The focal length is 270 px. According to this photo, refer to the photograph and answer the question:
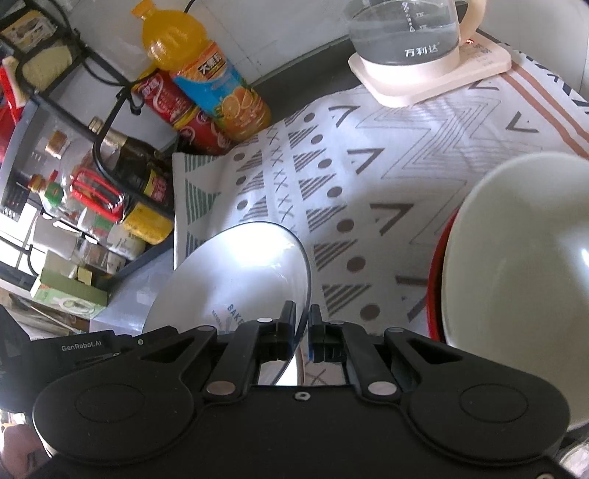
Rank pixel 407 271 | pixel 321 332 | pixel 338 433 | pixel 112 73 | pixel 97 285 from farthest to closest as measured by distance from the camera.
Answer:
pixel 97 285 → pixel 112 73 → pixel 407 271 → pixel 321 332 → pixel 338 433

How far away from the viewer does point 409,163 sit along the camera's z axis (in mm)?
272

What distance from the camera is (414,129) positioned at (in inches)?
11.19

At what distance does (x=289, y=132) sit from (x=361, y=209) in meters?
0.18

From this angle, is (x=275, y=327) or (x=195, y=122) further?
(x=195, y=122)

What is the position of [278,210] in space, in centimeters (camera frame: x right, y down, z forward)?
(-2.8, -4.0, 33.0)

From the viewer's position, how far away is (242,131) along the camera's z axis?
15.67 inches

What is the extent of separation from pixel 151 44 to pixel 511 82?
48.3 cm

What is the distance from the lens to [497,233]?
13.8 cm

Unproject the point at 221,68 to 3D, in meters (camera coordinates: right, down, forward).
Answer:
(-0.111, -0.240, 0.310)

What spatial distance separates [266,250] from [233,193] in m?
0.22

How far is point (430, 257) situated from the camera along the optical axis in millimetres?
227

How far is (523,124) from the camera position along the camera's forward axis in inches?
8.61

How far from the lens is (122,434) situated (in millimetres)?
34

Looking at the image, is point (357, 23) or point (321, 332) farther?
point (357, 23)

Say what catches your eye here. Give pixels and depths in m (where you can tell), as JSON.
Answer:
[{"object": "pale bowl", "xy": [523, 258], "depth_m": 0.146}, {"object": "glass kettle", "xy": [405, 41]}, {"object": "red-rimmed dish", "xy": [436, 280]}, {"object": "orange drink bottle", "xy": [206, 81], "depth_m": 0.310}]

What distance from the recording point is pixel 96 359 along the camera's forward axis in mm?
143

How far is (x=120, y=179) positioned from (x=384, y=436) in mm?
354
